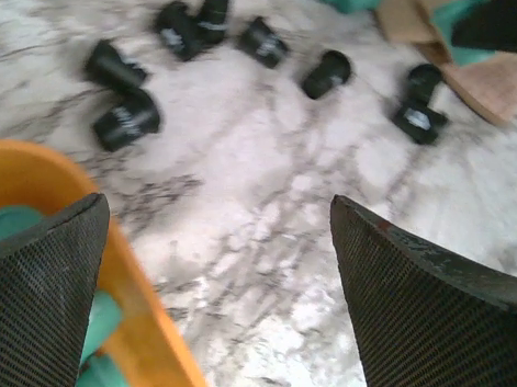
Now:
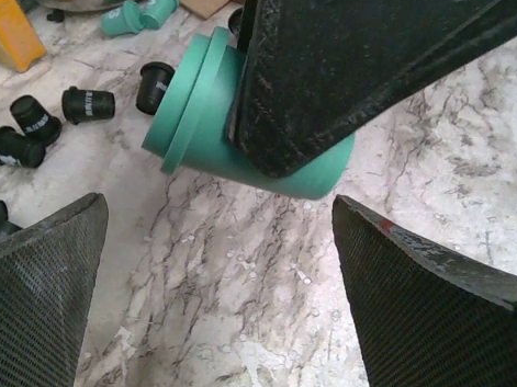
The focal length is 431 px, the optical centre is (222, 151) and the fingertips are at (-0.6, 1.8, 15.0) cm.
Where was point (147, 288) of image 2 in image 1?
[238, 256]
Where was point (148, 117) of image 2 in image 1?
[304, 96]
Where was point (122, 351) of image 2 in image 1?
[194, 297]
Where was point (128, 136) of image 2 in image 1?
[278, 98]
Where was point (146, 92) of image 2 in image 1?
[320, 77]
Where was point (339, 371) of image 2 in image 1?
out of view
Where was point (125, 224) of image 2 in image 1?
[243, 182]
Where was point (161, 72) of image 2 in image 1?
[342, 68]
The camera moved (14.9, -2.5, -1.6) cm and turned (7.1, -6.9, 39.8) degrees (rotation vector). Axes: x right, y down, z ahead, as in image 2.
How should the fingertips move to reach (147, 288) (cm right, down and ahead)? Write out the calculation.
Same point in image 1: (238, 256)
Lens distortion: small
Without the rotation = (238, 256) rotated by (-7.1, 6.9, -39.8) degrees = (374, 258)
Parallax in x = 374 - 147 = 227 px
Pixels from centre = 374 - 222 = 152 px
Depth = (focal length * move right - pixels from centre * move ahead) / parallax = (431 * 14.9 - 152 * (-1.6)) / 227 = (6421.9 - (-243.2)) / 227 = 6665.1 / 227 = 29.4 cm
Right of the camera = (x - centre x) * depth / focal length = (147 - 222) * 29.4 / 431 = -5.1 cm
Down from the camera = (y - centre y) * depth / focal length = (288 - 151) * 29.4 / 431 = 9.3 cm
Offset = (right, down, depth) - fingertips = (-5.1, 9.3, 29.4) - (-0.6, 1.8, 15.0) = (-4.5, 7.5, 14.4) cm
Would closing now pinch that exact spot? no
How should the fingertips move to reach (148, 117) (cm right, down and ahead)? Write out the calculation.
Same point in image 1: (304, 96)
Lens distortion: small
Without the rotation = (304, 96) rotated by (-7.1, 6.9, -39.8) degrees = (316, 88)
Parallax in x = 316 - 148 = 168 px
Pixels from centre = 316 - 222 = 94 px
Depth = (focal length * move right - pixels from centre * move ahead) / parallax = (431 * 14.9 - 94 * (-1.6)) / 168 = (6421.9 - (-150.4)) / 168 = 6572.3 / 168 = 39.1 cm
Right of the camera = (x - centre x) * depth / focal length = (148 - 222) * 39.1 / 431 = -6.7 cm
Down from the camera = (y - centre y) * depth / focal length = (117 - 151) * 39.1 / 431 = -3.1 cm
Offset = (right, down, depth) - fingertips = (-6.7, -3.1, 39.1) - (-0.6, 1.8, 15.0) = (-6.1, -4.9, 24.1) cm
Would closing now pinch that exact spot? no
